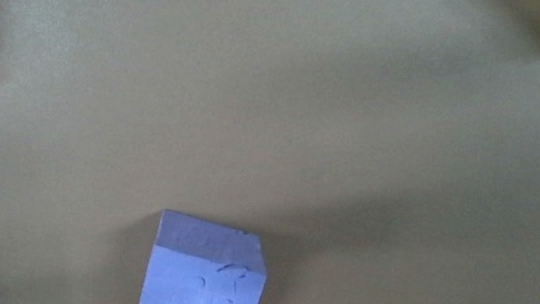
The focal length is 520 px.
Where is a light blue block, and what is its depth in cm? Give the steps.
Position in the image: (204, 279)
Edge pixels: (147, 273), (258, 302)
Span in the image = sqrt((258 - 147)^2 + (302 - 273)^2) = 115 px
Real span ≈ 6.1 cm
Distance from the camera = focal length * real span / span in the image = 520 * 6.1 / 115 = 27.6 cm
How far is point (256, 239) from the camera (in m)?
0.318
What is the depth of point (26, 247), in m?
0.335
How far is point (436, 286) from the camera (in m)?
0.336
